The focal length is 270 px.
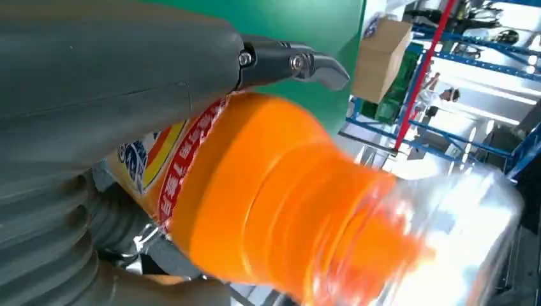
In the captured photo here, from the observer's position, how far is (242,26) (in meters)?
0.421

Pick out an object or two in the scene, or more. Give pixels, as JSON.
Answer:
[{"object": "labelled bottle", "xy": [268, 192]}]
